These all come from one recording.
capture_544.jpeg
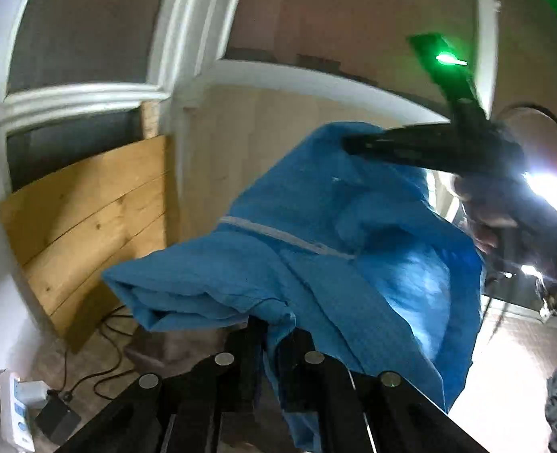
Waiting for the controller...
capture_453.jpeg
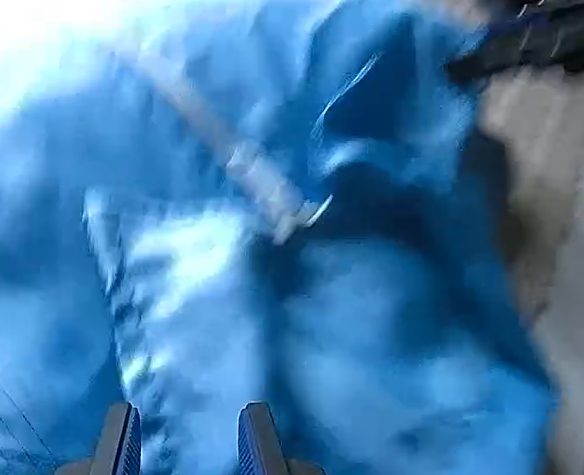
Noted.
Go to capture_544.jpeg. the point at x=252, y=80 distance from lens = 43.9cm.
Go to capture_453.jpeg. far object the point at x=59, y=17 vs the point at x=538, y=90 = The point at x=538, y=90.
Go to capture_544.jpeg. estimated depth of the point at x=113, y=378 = 26.3cm.
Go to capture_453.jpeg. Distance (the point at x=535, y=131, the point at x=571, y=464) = 25.2cm.
